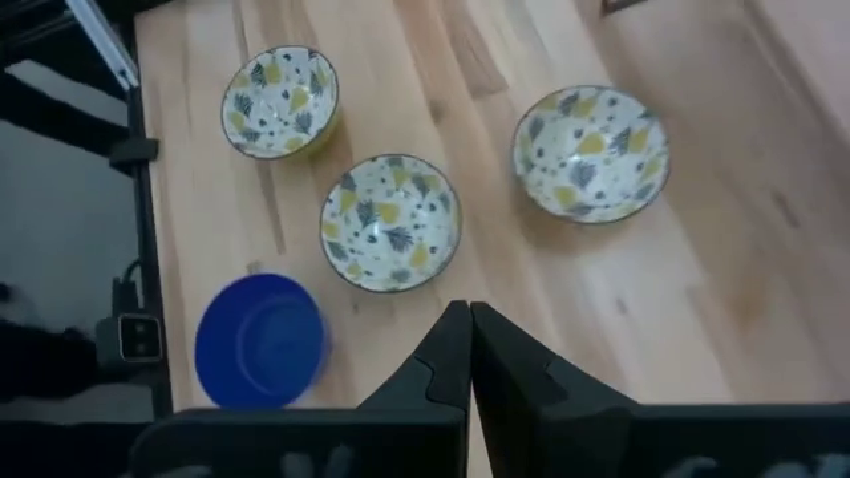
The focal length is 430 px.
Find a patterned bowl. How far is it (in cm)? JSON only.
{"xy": [591, 152], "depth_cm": 38.4}
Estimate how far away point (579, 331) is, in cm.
36.0
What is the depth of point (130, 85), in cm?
51.9
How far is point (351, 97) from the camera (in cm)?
46.2
